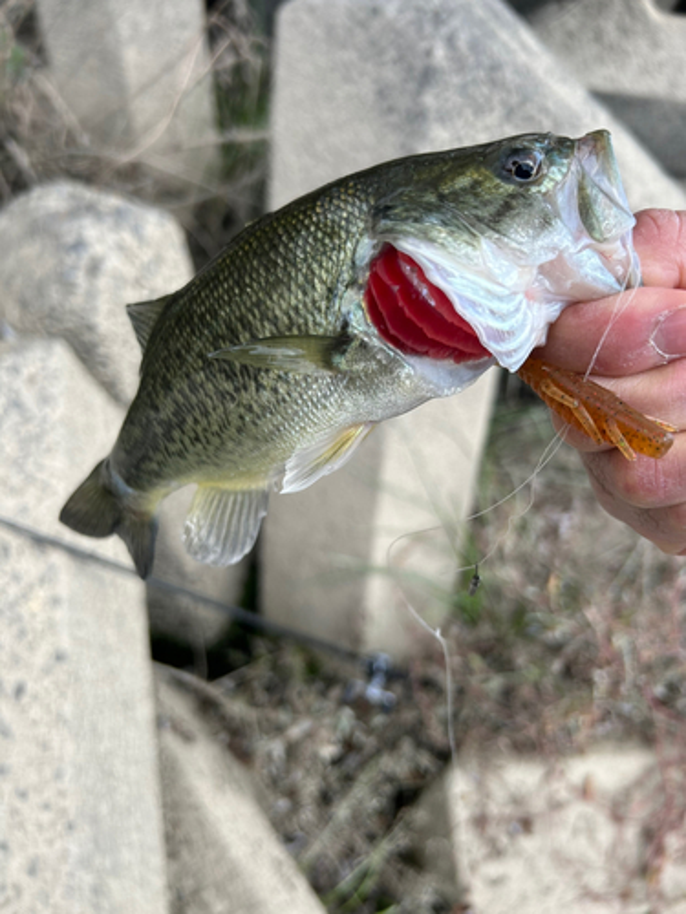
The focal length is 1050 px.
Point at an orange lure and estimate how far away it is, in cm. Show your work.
Pixel: (597, 412)
Edges: (520, 368), (666, 450)
Size in the image = sqrt((666 - 520)^2 + (450 - 368)^2) = 167 px
Real size: about 5.5 cm
Depth = focal length * real size / size in the image = 1050 * 5.5 / 167 = 34.6 cm
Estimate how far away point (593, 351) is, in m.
0.35
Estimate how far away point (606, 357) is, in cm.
35.0
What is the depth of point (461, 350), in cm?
34.6
